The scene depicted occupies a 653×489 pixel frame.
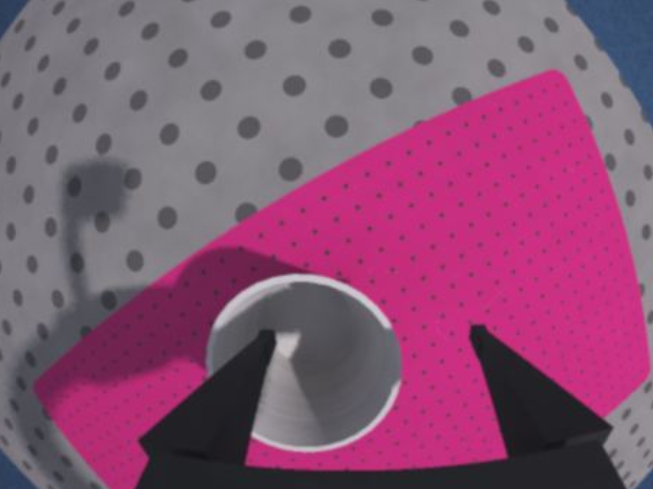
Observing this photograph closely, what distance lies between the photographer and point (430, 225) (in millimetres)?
222

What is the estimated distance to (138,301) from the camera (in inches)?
8.88

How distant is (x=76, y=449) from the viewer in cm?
23.9

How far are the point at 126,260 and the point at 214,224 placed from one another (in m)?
0.073

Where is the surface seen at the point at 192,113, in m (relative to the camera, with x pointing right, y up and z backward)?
(-0.092, 0.088, -0.215)

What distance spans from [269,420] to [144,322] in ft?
0.407

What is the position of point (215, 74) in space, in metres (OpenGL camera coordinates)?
(-0.078, 0.115, -0.213)

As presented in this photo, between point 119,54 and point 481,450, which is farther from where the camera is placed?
point 481,450

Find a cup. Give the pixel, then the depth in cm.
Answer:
[312, 360], 22.6 cm

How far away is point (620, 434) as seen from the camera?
0.798 ft

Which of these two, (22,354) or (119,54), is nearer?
(119,54)

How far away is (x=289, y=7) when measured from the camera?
0.208 metres

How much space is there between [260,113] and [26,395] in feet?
1.107

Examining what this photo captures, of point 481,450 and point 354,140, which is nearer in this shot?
point 354,140

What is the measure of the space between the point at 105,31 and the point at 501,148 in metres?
0.317

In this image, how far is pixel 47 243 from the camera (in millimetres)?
222

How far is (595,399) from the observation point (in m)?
0.237

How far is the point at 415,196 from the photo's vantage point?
0.723 feet
